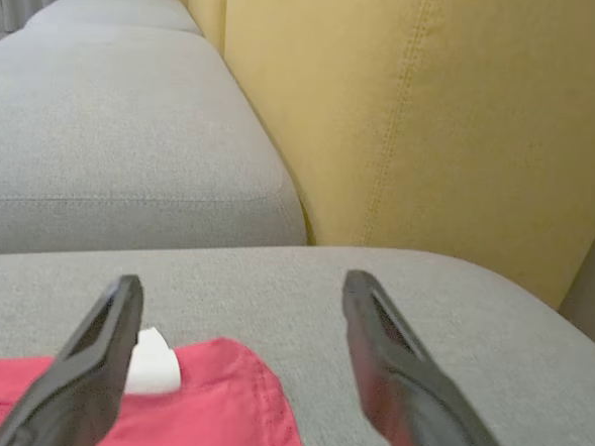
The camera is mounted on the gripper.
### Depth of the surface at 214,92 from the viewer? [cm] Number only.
82

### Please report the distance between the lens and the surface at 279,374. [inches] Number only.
10

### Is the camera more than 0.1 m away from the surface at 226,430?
Yes

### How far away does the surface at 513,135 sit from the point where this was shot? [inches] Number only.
19

